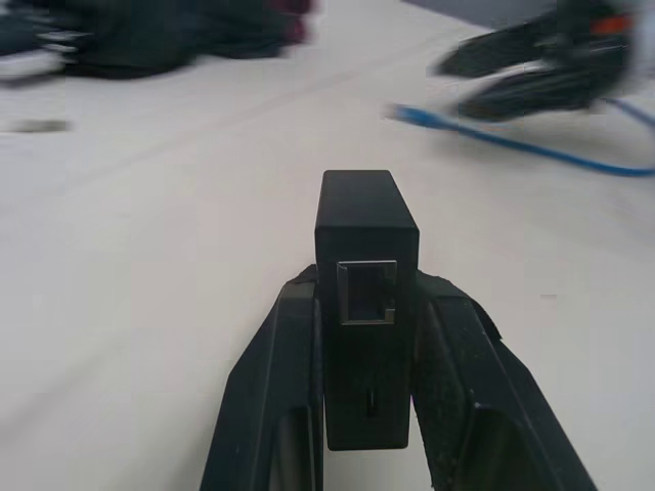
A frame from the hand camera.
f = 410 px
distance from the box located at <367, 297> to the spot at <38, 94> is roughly 325 mm
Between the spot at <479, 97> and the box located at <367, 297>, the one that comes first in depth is the box located at <367, 297>.
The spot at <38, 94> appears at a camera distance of 288 mm.
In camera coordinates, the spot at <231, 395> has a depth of 61 mm.
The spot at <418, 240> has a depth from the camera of 77 mm.
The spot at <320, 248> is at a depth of 77 mm.
